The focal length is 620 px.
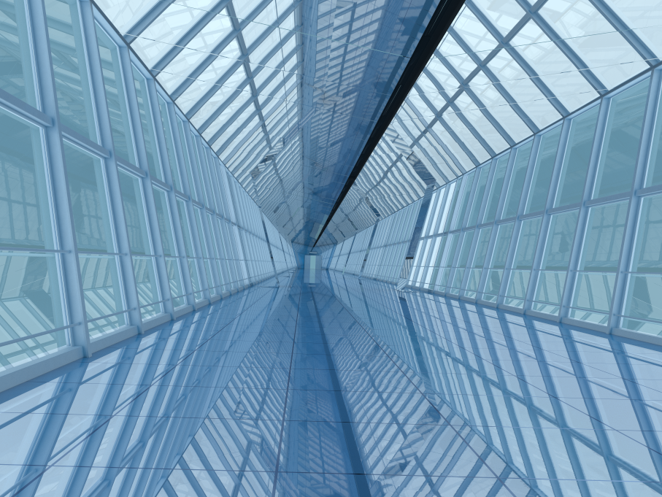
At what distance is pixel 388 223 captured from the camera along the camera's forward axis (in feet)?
145

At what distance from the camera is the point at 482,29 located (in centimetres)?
700

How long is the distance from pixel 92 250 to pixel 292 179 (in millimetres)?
7958

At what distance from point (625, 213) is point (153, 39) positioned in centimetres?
3011

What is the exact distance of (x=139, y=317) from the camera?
8.28 m

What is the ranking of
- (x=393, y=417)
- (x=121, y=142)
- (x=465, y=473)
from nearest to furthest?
1. (x=465, y=473)
2. (x=393, y=417)
3. (x=121, y=142)

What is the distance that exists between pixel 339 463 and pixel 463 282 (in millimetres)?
17721

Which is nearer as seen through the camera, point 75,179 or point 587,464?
point 587,464

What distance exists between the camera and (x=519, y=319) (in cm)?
1298

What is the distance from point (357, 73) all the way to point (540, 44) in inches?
105

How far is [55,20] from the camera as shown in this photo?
111 feet

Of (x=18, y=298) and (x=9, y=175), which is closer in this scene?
(x=18, y=298)

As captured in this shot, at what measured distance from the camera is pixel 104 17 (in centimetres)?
899

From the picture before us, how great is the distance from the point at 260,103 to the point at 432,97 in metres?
3.90

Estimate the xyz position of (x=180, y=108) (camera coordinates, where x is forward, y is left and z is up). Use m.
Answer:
(14.93, 3.71, 3.35)

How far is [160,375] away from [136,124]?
19.7ft

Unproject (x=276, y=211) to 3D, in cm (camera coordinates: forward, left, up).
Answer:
(4339, 374, 253)

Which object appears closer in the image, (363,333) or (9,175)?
(363,333)

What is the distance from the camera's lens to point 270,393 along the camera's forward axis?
4.94 m

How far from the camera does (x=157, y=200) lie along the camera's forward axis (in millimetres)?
23121

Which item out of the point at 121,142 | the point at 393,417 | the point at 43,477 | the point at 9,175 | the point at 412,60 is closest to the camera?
the point at 43,477

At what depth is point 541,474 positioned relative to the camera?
3.32 m

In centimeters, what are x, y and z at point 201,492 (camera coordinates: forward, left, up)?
(291, 53, -95)
